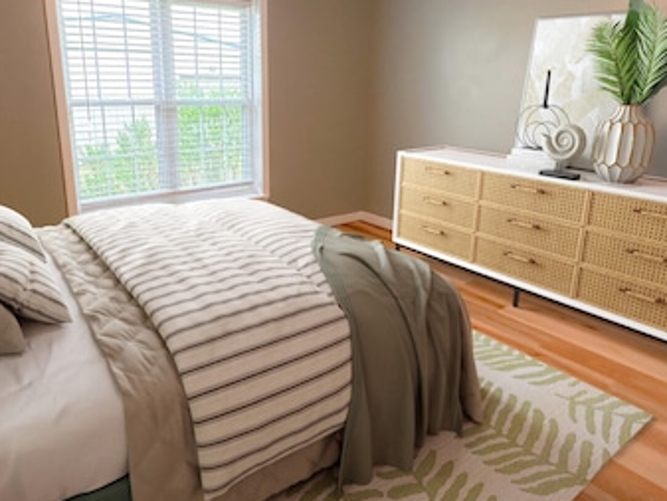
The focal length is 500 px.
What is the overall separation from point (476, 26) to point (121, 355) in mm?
3094

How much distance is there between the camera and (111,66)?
3046mm

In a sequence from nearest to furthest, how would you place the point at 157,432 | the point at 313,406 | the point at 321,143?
1. the point at 157,432
2. the point at 313,406
3. the point at 321,143

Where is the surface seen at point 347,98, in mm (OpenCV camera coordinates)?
(108, -1292, 4088)

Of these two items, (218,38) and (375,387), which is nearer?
(375,387)

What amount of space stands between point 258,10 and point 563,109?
7.02 feet

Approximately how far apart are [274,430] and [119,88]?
2.60 metres

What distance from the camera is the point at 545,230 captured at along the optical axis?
2.72 meters

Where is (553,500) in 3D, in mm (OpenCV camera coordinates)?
(700, 785, 1711)

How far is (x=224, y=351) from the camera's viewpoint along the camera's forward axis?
4.43 feet

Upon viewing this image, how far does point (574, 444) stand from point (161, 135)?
116 inches

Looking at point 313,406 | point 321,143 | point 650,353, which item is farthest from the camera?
point 321,143

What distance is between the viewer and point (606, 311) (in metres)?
2.59

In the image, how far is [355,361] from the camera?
61.8 inches

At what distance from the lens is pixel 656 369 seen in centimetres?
242

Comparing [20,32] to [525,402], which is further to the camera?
[20,32]

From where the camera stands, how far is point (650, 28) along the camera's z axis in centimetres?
222

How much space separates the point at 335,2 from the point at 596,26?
195 cm

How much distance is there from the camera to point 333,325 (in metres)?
1.54

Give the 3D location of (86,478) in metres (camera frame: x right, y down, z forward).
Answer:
(-0.57, 0.51, 1.18)

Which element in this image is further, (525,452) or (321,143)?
(321,143)

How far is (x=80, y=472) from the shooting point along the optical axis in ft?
3.83

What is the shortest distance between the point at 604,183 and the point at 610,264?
15.7 inches
